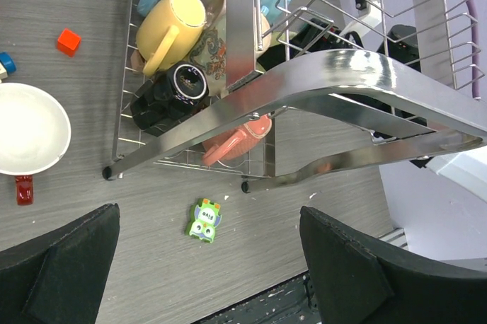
Q1. Of two statements, 'the yellow cup near (170, 28) is left of the centre' and 'the yellow cup near (170, 28) is right of the centre', which is false, the second or the first?
A1. the second

Q2. For a grab at the centre of this view, which way should the robot correct to get the yellow cup near (170, 28), left or right?
A2. left

